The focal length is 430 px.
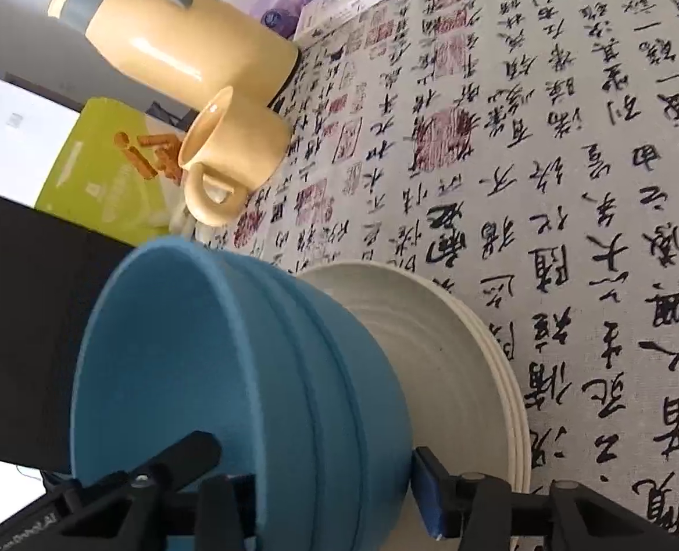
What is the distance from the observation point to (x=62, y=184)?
1.407 feet

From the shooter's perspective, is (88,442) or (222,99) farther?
(222,99)

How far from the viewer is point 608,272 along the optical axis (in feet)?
0.542

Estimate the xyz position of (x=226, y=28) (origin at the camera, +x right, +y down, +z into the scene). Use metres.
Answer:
(-0.129, -0.293, 0.432)

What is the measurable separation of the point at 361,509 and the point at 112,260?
0.413 m

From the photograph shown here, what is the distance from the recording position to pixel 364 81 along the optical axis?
37.0 centimetres

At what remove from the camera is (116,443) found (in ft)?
0.560

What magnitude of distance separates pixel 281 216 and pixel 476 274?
204mm

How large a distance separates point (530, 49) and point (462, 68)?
0.054 m

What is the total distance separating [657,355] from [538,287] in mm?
66

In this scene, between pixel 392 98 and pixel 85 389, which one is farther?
pixel 392 98

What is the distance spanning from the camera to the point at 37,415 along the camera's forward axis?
1.080ft

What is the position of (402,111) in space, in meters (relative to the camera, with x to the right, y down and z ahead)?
(0.046, -0.126, 0.311)

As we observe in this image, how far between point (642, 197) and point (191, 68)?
463 millimetres

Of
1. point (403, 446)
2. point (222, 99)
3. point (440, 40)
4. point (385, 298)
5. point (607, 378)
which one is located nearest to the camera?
point (403, 446)

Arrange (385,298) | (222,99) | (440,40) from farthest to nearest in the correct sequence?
1. (222,99)
2. (440,40)
3. (385,298)

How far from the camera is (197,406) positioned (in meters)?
0.190

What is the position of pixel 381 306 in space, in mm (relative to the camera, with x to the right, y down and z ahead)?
(21, 15, 211)

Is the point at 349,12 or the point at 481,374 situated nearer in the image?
the point at 481,374

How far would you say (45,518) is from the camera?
118mm

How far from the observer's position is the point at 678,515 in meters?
0.104

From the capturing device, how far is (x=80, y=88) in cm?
330.6

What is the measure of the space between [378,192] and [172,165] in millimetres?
369
